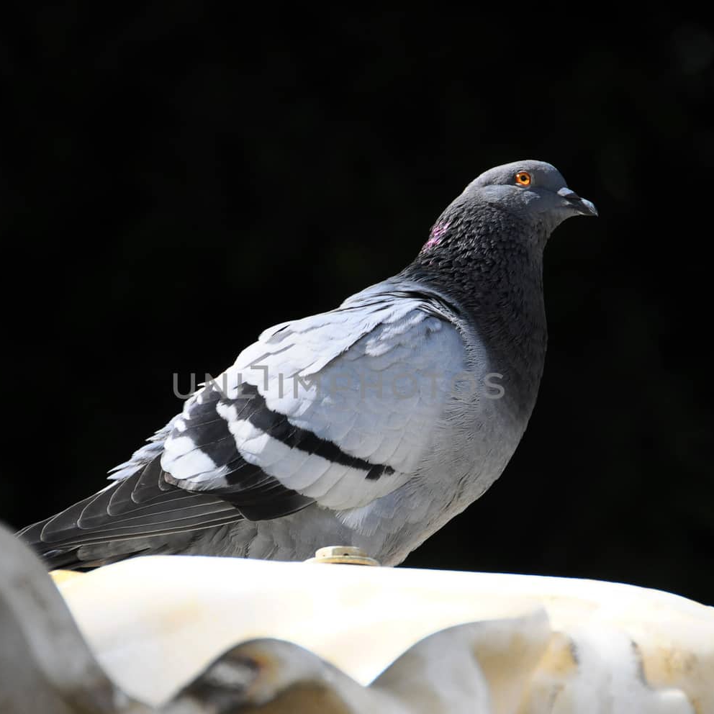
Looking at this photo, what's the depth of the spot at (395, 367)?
83.0 cm

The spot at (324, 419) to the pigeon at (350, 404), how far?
1.4 cm

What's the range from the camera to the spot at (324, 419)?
83.0 cm

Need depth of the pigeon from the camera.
82.8 cm

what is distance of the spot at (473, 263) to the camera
89.5 cm

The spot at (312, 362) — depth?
83.7 cm

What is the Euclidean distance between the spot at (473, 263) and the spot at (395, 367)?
9.4 cm

